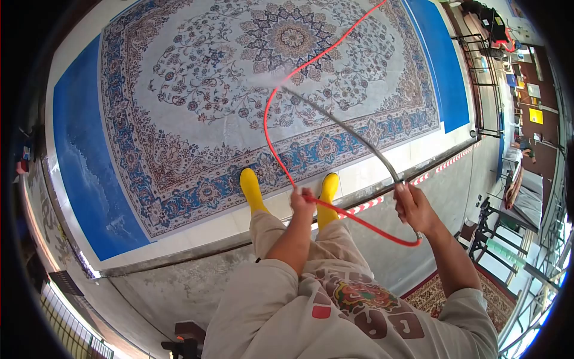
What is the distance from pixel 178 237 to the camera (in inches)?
43.85

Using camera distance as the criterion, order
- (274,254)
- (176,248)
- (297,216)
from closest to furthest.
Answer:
(274,254) < (297,216) < (176,248)

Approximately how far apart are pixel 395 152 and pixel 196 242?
68.38 inches

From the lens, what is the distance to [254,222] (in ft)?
2.54

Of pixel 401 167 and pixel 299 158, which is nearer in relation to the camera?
pixel 299 158

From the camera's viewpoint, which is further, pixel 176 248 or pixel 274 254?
pixel 176 248

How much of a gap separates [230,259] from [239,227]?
28.0cm

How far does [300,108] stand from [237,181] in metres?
0.61

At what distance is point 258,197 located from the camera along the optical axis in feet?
3.42

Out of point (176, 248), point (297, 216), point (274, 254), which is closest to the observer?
point (274, 254)

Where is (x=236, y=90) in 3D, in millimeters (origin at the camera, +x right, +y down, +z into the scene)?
(-362, -549, 966)

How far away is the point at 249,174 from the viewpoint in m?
1.03

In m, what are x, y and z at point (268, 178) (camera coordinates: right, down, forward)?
(-0.179, -0.020, 1.166)

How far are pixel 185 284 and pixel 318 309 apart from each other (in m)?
1.56

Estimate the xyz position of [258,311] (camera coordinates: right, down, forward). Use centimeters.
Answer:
(-5.2, 17.7, 20.4)

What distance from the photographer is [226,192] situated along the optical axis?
110.9 centimetres

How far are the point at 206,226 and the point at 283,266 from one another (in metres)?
1.00

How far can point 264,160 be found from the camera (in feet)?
3.70

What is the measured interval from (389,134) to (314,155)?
2.250 feet

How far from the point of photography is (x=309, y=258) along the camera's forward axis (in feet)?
1.88

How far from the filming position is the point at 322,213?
1.09 metres

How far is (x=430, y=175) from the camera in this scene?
158.9 cm
